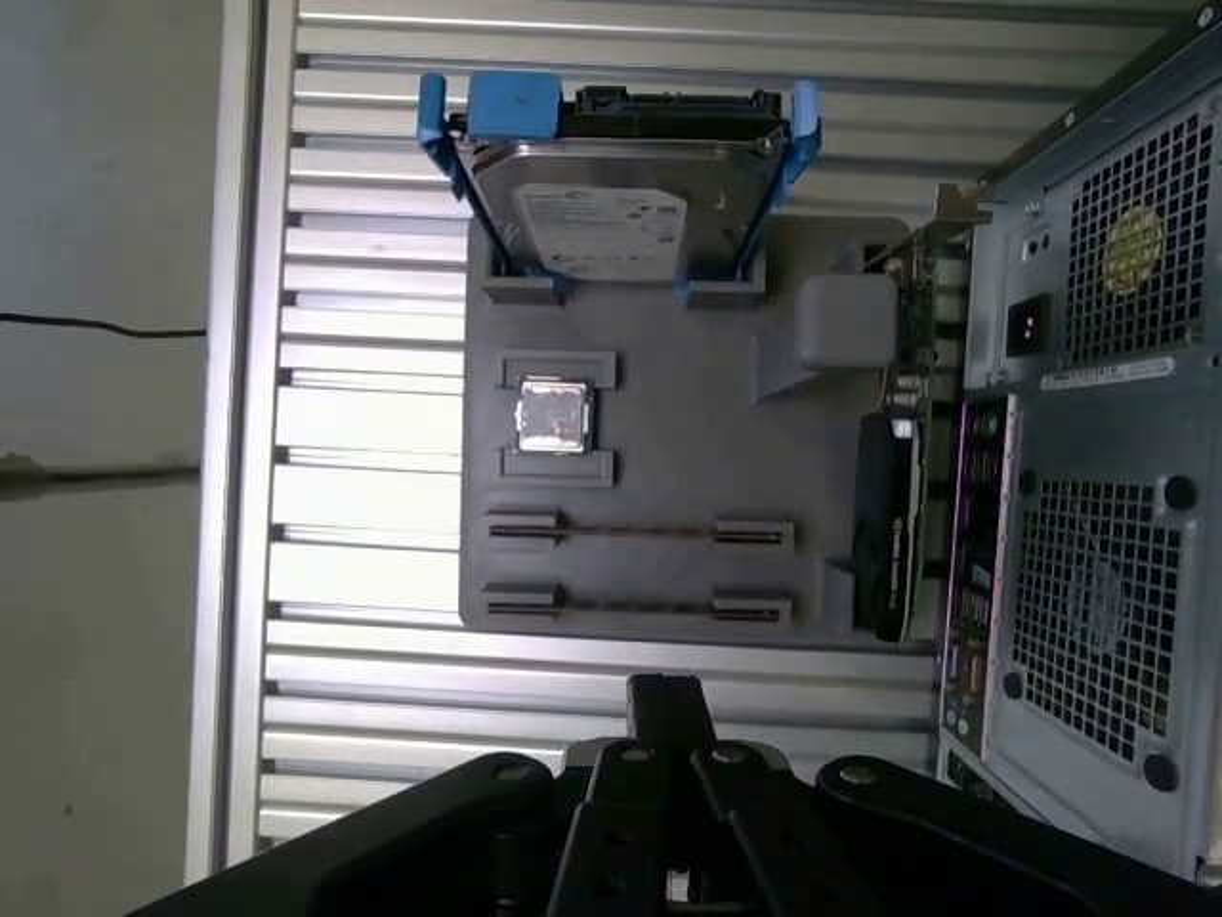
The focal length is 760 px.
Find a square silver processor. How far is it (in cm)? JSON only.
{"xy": [552, 415], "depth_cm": 35.6}
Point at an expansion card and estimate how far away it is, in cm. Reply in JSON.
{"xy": [890, 554], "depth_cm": 29.7}
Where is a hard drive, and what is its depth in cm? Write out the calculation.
Position in the image: (623, 193)
Edge pixels: (445, 173), (788, 185)
Span in the image = sqrt((788 - 445)**2 + (185 - 173)**2) = 343 px
Physical span ~ 11.1 cm
Depth = focal length * physical span / span in the image = 760 * 11.1 / 343 = 24.6 cm
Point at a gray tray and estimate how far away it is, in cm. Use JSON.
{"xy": [669, 381], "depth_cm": 36.6}
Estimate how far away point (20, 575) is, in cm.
120.5
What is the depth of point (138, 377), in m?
1.22
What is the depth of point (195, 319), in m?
1.22
